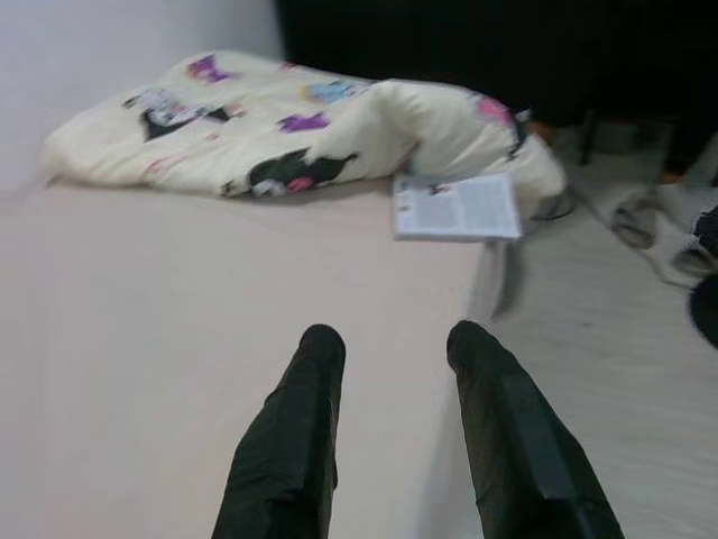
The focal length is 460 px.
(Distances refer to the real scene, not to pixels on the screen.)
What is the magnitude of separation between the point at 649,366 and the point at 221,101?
43.61 inches

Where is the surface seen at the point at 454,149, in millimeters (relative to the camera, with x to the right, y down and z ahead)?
(150, -188, 742)

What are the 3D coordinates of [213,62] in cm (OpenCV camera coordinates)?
(-36.9, -51.0, 114.5)

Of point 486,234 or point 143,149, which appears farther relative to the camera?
point 143,149

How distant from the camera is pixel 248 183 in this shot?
769mm

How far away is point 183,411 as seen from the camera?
499mm

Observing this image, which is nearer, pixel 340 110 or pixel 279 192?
pixel 279 192

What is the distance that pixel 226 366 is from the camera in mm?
540

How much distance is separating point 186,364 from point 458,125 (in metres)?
0.522

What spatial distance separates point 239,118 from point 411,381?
675 mm

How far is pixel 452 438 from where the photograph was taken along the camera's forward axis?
1.644ft

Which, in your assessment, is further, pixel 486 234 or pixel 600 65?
pixel 600 65

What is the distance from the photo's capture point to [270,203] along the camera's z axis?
0.787 meters

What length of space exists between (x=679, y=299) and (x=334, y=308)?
0.993m

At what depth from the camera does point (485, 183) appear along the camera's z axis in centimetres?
77.6

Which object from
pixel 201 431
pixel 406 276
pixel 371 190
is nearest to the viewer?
pixel 201 431

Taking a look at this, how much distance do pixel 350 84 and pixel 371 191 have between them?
0.442 m

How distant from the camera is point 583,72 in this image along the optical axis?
922 millimetres

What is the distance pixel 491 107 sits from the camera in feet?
2.492

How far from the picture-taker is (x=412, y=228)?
2.332ft

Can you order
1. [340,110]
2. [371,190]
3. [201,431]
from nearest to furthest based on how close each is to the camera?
[201,431] < [371,190] < [340,110]

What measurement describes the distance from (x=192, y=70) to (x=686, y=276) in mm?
1362

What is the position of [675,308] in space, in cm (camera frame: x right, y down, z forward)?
(77.3, 10.2, 112.3)
